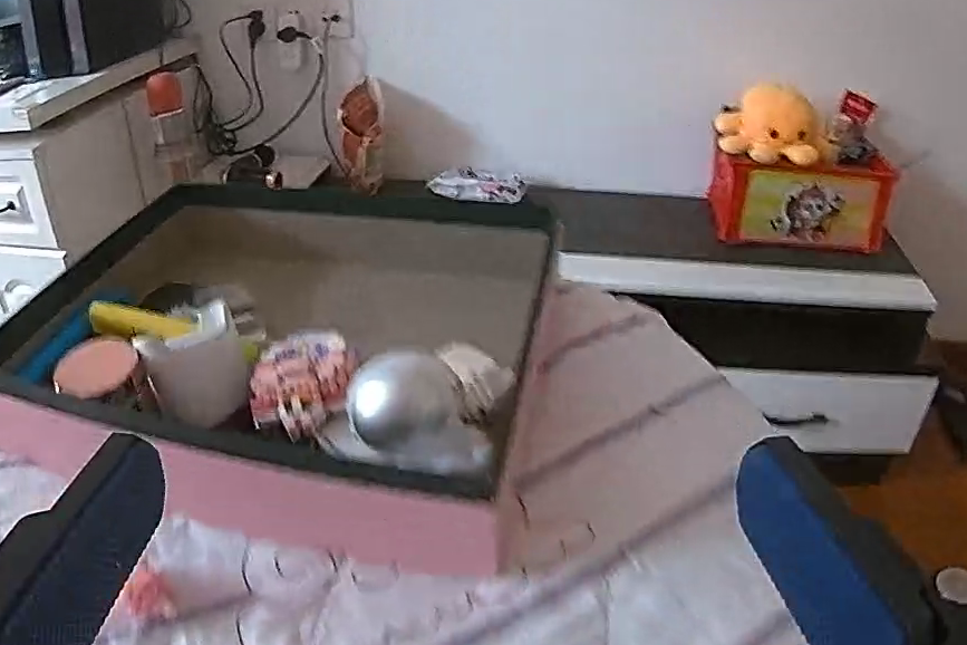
A pointer held at the silver egg @ 405,392 should indicate the yellow plush octopus. Which way in the image does it aim horizontally, left or right?
Answer:
Right
Someone mistakenly called the bigger of these two the smaller one. Which did they call smaller, the silver egg @ 405,392 or the yellow plush octopus?
Answer:
The yellow plush octopus
After exchanging the positions of the yellow plush octopus and the silver egg @ 405,392, would the camera see the silver egg @ 405,392 as the more distant of the two?
Answer:
Yes
Suppose the robot's fingers can barely span the yellow plush octopus. Would they span the silver egg @ 405,392?
Answer:
Yes
If something struck the yellow plush octopus on its right as seen in the photo, would the yellow plush octopus move toward the middle or the edge of the frame?
Answer:
The middle
Once the picture is rotated 180 degrees, which would have the smaller top-origin y pixel value, the silver egg @ 405,392 or the yellow plush octopus?
Answer:
The silver egg
